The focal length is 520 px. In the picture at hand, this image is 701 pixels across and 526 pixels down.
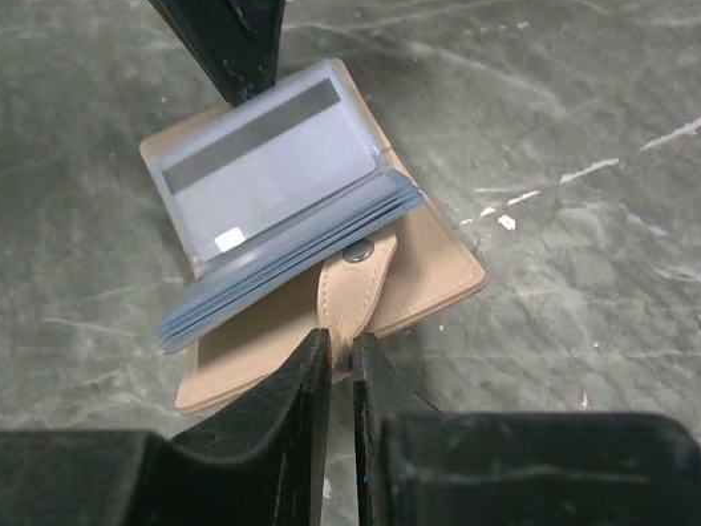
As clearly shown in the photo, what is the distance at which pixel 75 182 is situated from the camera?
29.2 centimetres

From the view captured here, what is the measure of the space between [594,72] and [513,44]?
0.05 meters

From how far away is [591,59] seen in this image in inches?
10.94

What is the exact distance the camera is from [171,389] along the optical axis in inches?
9.09

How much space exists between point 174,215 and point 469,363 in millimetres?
143

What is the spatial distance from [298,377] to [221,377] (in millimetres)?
69

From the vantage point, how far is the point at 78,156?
301 mm

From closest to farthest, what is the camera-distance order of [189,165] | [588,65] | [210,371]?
[210,371], [189,165], [588,65]

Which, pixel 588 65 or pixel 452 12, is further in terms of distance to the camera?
pixel 452 12

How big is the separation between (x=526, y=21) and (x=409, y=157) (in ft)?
0.37

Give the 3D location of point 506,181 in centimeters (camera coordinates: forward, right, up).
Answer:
(25.2, 7.6, 4.0)

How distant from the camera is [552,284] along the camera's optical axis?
226 millimetres

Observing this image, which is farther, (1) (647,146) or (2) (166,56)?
(2) (166,56)

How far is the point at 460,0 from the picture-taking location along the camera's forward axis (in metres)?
0.31

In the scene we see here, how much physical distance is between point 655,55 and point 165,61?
0.917 ft

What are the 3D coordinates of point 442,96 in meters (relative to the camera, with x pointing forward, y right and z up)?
(0.281, 0.049, 0.089)

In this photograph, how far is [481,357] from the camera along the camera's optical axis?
21.7 cm

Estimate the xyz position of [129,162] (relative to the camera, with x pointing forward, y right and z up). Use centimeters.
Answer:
(29.3, -12.2, 5.5)

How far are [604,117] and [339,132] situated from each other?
0.14 meters

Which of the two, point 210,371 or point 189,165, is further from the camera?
point 189,165

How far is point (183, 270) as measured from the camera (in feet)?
0.84

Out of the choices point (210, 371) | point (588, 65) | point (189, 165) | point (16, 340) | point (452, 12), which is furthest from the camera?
point (452, 12)

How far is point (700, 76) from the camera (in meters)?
0.26
